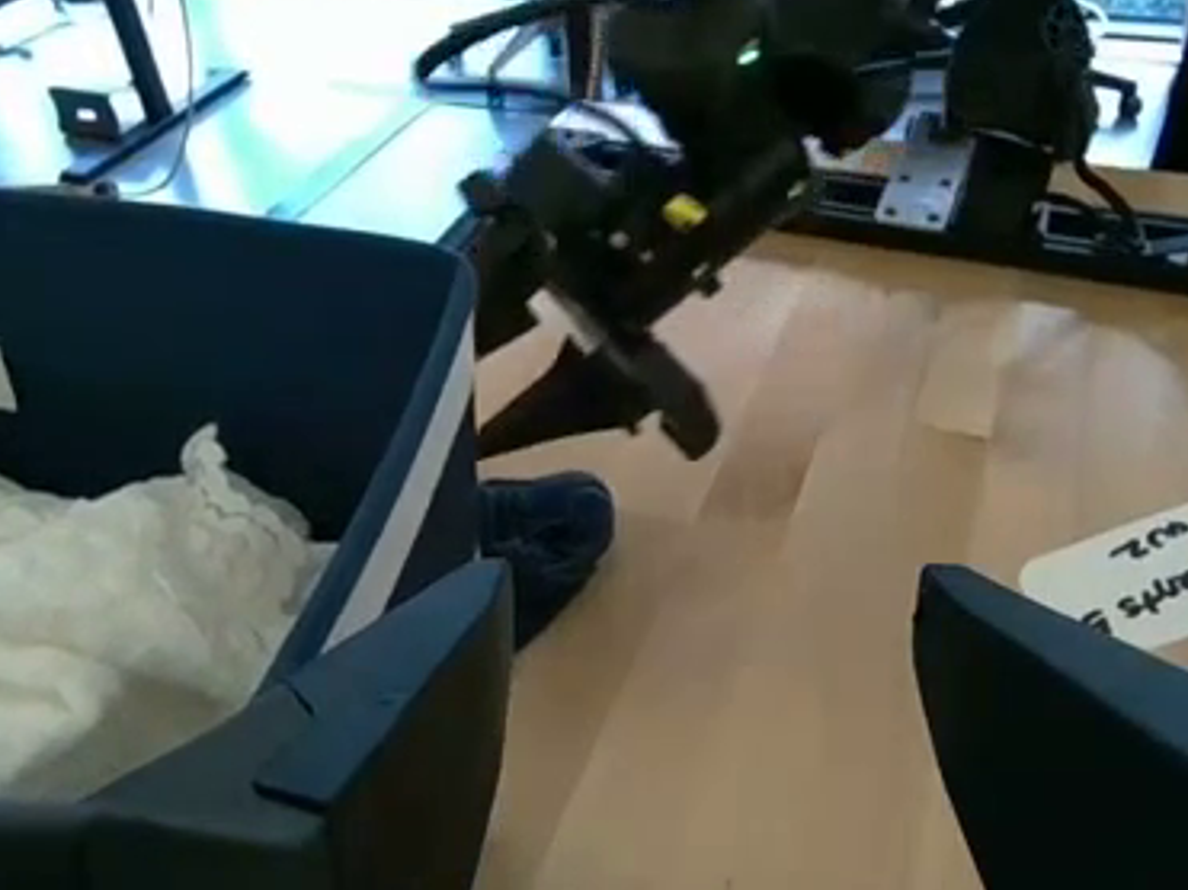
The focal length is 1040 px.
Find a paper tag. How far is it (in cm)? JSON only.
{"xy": [1163, 568], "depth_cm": 19.8}
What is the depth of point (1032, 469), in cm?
59.6
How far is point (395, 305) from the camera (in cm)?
29.7
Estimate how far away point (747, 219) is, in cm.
46.5
